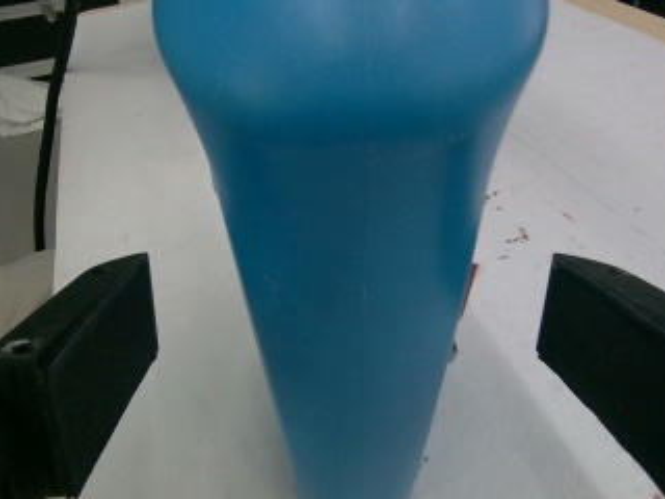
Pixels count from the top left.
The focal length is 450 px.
Q: I need the actual distance from pixel 487,304 to pixel 514,366, not the on-screen one.
A: I get 3.3 cm.
Q: Quick one: depth of pixel 250,190?
A: It's roughly 5.6 cm from the lens.
Q: From where the camera sits, does pixel 229,391 lie nearer than pixel 175,121?
A: Yes.
Q: what is distance of pixel 570,121 to the camera
A: Around 32.5 cm.
Q: Pixel 487,304 nearer to the lens than pixel 331,198?
A: No.
